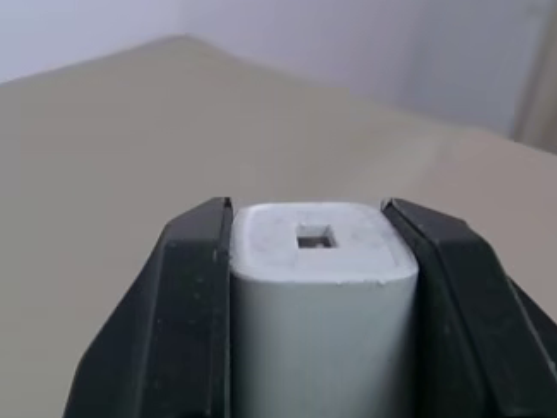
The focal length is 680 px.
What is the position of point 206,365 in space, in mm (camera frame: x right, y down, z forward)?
(-7, 14, 62)

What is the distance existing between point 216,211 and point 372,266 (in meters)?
0.02

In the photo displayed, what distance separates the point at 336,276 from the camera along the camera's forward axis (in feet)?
0.24

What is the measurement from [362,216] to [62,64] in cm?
72.8

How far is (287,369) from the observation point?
0.07 m

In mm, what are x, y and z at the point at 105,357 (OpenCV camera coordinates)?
(-17, 14, 65)

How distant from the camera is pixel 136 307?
0.07 meters

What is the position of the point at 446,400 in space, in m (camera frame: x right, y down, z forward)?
(0.017, 0.019, 0.069)

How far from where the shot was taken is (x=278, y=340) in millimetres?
75

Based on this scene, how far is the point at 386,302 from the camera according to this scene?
0.244ft

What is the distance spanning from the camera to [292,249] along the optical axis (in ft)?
0.26

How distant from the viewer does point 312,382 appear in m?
0.08

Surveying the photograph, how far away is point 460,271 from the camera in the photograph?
0.244 ft

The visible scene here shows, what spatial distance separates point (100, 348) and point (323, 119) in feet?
2.37

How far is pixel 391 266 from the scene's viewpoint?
7.7cm

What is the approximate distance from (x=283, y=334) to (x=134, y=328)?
0.02 m
